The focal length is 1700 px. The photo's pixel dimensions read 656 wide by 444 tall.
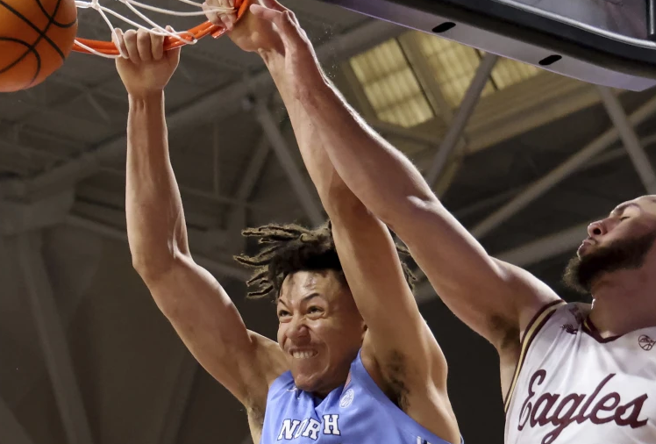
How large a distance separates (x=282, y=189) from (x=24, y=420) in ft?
12.3

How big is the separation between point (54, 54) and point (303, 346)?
109cm

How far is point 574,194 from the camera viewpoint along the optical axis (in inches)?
736

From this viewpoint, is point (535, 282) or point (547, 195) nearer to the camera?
point (535, 282)

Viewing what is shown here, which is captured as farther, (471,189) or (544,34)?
(471,189)

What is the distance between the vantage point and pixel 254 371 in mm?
4834

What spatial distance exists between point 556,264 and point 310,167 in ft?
52.2

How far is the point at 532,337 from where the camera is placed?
4.23 metres

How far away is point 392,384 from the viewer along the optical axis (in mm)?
4415

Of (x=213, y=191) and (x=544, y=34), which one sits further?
(x=213, y=191)

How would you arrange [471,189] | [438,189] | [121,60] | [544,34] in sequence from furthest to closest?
[471,189], [438,189], [121,60], [544,34]

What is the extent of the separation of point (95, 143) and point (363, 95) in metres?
2.86

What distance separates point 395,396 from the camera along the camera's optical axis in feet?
14.4

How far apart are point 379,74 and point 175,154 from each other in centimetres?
243

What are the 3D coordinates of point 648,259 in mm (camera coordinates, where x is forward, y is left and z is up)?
(4201, -794, -92)

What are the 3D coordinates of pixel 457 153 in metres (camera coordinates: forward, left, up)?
(16.98, -1.29, 0.69)

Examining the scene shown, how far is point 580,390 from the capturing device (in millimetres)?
4036

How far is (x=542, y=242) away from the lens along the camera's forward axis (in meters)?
15.4

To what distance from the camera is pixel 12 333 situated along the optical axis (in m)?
18.1

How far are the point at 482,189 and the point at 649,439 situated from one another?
15021 mm

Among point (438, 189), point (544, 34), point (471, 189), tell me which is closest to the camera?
point (544, 34)

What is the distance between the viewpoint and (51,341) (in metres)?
18.0

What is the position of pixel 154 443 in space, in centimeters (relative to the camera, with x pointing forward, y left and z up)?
(1846, 189, -242)
